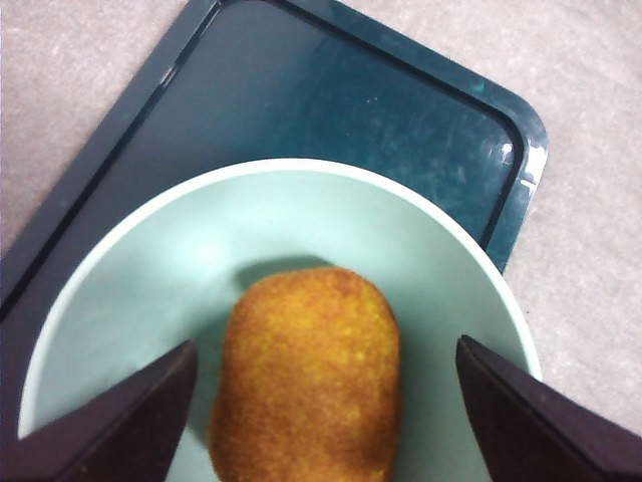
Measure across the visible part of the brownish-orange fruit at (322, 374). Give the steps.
Actual size ≈ 5.0 cm
Edge pixels: (222, 374), (398, 374)
Size in the image = 398 - 222 = 176 px
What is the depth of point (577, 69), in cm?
21.8
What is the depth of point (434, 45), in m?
0.211
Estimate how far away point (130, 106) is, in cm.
18.1
